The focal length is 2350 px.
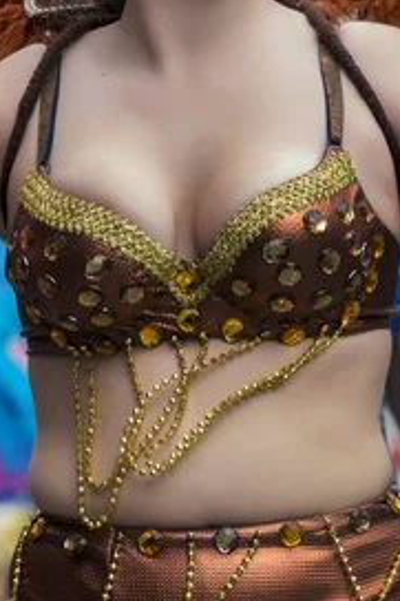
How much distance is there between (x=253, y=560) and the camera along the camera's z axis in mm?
3062

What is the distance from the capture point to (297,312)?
3091 millimetres

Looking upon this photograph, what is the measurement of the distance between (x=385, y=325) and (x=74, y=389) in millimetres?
446

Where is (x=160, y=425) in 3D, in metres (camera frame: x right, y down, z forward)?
(-0.05, 0.16, 3.08)

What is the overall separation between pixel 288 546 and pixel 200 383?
9.6 inches

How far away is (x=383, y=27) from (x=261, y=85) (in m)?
0.24

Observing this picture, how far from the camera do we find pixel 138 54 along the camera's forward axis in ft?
10.8

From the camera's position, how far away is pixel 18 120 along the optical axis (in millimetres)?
3289

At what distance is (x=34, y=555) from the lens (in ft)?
10.5

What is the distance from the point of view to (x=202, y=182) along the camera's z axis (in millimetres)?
3150

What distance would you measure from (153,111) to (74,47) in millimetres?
223

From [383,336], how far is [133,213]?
403mm

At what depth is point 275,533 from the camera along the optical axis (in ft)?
10.1

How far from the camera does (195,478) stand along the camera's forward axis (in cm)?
308

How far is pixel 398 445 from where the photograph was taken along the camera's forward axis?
8.14 m

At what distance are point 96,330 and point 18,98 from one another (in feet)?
1.37

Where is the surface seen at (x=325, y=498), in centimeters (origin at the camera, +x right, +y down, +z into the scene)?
(17, 26, 311)

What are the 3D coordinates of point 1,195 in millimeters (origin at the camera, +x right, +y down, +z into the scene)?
(-282, -149, 3340)
